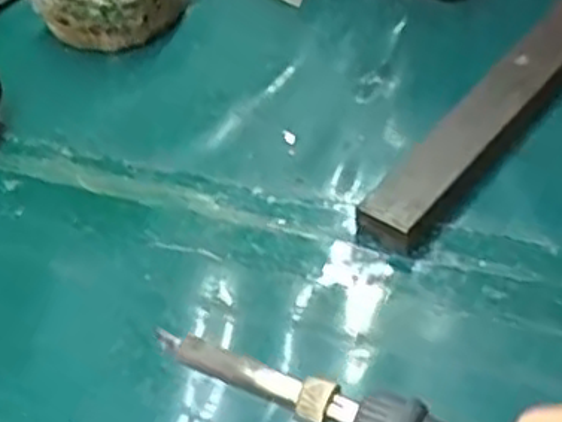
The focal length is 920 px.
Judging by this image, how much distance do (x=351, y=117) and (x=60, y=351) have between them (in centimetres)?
19.9

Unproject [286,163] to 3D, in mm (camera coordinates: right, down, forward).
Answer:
(3, -25, 474)

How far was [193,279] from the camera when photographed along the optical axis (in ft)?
1.39

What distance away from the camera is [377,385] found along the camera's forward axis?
0.38m

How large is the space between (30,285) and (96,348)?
5.0 centimetres

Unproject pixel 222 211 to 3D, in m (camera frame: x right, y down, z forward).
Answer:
(-0.029, 0.000, 0.455)

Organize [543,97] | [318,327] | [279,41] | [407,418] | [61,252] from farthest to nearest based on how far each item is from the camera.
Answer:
[279,41] → [543,97] → [61,252] → [318,327] → [407,418]

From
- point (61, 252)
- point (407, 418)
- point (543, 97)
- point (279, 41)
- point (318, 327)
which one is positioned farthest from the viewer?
point (279, 41)

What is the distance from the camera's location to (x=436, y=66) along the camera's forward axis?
1.740 ft

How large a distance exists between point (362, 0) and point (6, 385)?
31.9 cm

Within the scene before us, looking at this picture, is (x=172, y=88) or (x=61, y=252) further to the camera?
(x=172, y=88)

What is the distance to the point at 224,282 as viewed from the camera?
42.0 centimetres

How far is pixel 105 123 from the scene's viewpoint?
50.9cm

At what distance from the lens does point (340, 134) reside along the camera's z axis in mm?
488

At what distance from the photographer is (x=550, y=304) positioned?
398mm

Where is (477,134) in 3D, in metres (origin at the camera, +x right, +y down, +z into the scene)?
(0.102, -0.039, 0.476)

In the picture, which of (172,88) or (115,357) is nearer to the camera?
(115,357)

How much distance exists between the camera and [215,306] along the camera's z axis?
411mm

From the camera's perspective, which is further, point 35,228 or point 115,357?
point 35,228

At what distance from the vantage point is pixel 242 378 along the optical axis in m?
0.25

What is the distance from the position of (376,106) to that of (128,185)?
0.14m

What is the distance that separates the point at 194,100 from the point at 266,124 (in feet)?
0.16

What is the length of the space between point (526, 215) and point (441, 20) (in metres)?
0.17
